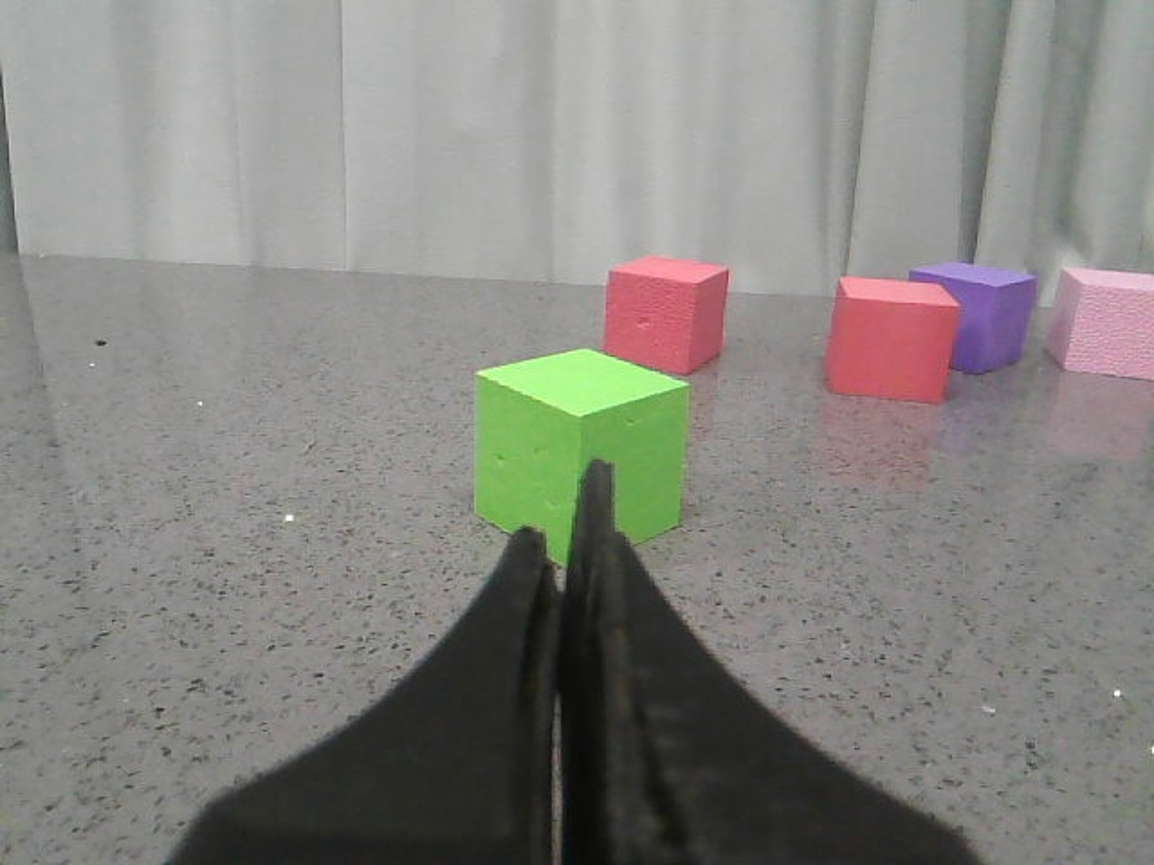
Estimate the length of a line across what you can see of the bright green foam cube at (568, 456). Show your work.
Real size: about 8.3 cm
Edge pixels: (475, 454), (684, 459)
Apparent size = sqrt((684 - 475)^2 + (459 - 454)^2) = 209 px
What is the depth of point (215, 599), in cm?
29.8
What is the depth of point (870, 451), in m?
0.45
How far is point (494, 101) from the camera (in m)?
0.75
